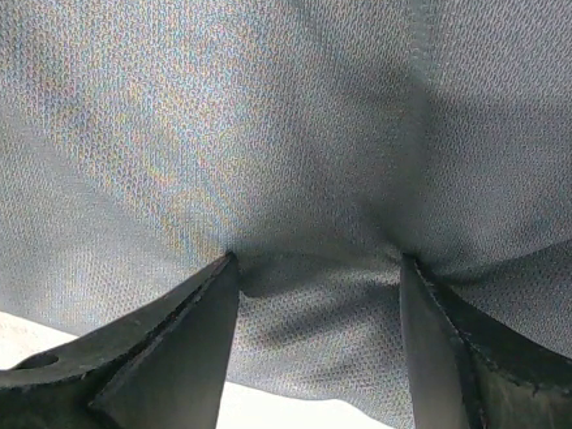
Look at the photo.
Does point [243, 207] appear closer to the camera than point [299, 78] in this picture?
no
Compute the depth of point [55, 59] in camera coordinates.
~0.127 metres
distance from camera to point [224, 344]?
~0.134 metres
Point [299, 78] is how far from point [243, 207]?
~0.039 metres
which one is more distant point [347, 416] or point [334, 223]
point [347, 416]
